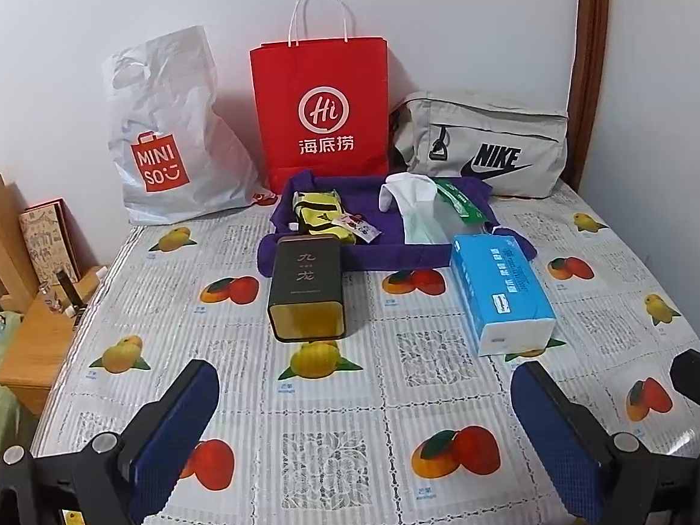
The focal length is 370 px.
What is the true 3D distance from the white sock near 416,209 to the grey bag near 483,142?
=> About 8.5 inches.
Width across the dark tin, please.
=> Around 3.1 inches across.
Is the white plastic bag near 171,131 nearer the camera than the red paper bag near 320,107, or is it the reverse?
=> Pretty sure it's the white plastic bag.
Which object, the table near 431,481 or the blue tissue pack, has more distance to the camera?
=> The blue tissue pack is more distant.
Taking depth into account, what's the distance between the purple cloth near 371,255 and the white plastic bag near 171,131?
=> approx 13.9 inches
